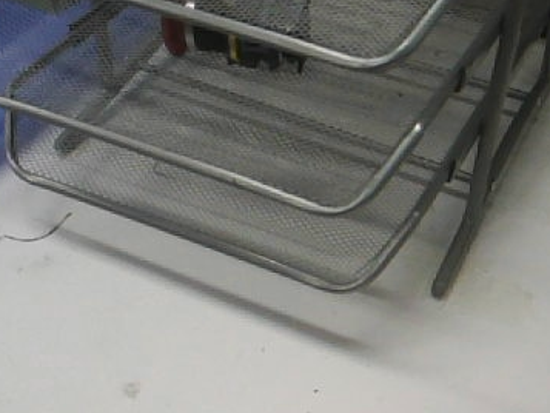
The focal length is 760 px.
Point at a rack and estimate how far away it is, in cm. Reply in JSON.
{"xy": [304, 167], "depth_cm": 50.9}
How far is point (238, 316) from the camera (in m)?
0.44
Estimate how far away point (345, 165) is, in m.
0.51
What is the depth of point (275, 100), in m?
0.55
